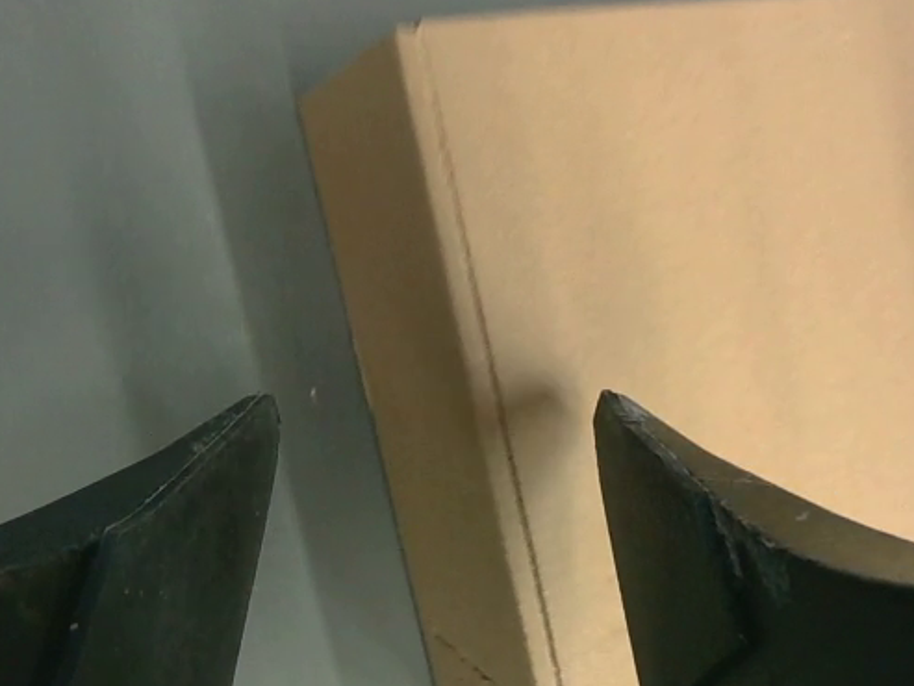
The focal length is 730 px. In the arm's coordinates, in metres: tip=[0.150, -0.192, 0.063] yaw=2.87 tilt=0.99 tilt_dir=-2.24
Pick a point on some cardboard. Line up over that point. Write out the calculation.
Cardboard: at (722, 210)
Spot straight below the gripper: (333, 391)
Gap right in the image ≈ 0.077 m
Gap up in the image ≈ 0.045 m
Image right, in the arm's axes = (cos(yaw), sin(yaw)) = (cos(2.87), sin(2.87)) = (-0.963, 0.268)
Image up, in the arm's axes = (-sin(yaw), cos(yaw)) = (-0.268, -0.963)
Move = gap right × image right + gap up × image up = 0.077 × (-0.963, 0.268) + 0.045 × (-0.268, -0.963) = (-0.086, -0.023) m
Goal = tip + move = (0.150, -0.192) + (-0.086, -0.023) = (0.064, -0.215) m
Distance to move = √((-0.086)² + (-0.023)²) = 0.089 m
Lined up before moving (within 0.02 m)? 0.089 ≥ 0.02, so no
